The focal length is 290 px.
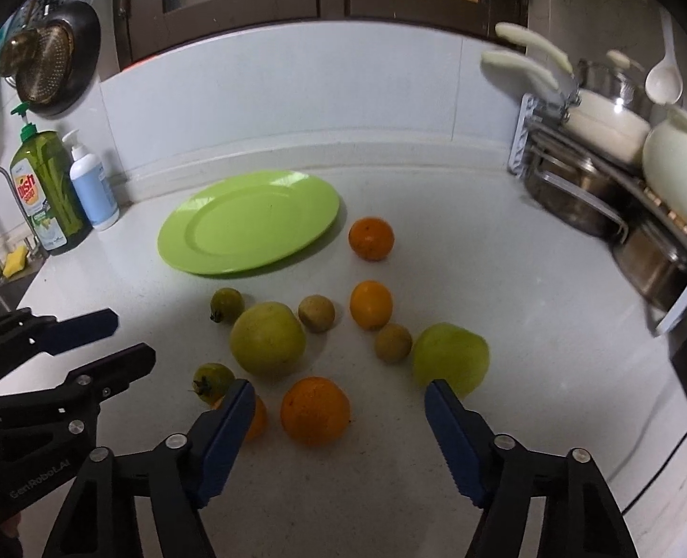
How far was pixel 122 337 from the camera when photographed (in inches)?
8.43

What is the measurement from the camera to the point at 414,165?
1.523 feet

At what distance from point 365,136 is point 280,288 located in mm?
312

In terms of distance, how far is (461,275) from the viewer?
0.267m

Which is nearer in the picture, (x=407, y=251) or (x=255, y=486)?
(x=255, y=486)

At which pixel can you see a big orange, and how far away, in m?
[314, 411], 0.142 m

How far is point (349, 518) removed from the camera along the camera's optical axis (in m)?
0.123

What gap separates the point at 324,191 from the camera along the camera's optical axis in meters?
0.350

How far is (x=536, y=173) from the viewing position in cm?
31.5

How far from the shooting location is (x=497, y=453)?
61 mm

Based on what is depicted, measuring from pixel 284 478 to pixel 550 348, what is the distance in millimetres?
232

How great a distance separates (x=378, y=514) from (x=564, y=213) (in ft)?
1.499

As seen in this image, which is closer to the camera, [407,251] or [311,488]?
[311,488]

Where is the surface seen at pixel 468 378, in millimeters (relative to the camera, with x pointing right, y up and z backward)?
(74, -57, -153)

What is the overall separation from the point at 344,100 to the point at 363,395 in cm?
41.2

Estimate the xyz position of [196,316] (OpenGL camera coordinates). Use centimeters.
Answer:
(-12.9, -3.1, -23.3)

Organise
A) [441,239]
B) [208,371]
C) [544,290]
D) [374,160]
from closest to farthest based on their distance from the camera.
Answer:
[208,371] → [544,290] → [441,239] → [374,160]

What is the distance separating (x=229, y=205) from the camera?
0.363 m
